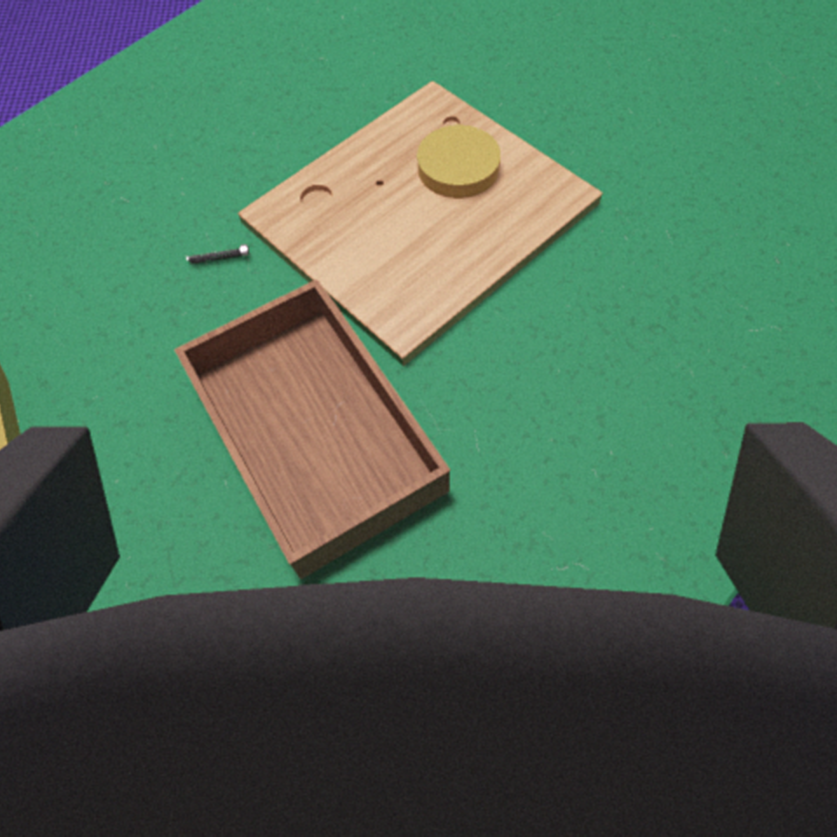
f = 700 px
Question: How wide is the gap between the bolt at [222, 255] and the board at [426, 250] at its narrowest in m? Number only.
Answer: 0.009

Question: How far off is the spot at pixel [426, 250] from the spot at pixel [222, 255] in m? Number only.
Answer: 0.116

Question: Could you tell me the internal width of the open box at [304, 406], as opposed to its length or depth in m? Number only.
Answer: 0.073

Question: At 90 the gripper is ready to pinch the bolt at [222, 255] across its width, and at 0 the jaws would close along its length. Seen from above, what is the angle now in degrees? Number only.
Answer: 9

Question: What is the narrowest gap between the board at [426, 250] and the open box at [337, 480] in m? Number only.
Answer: 0.005

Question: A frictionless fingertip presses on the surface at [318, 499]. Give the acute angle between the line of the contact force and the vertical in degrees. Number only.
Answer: 0

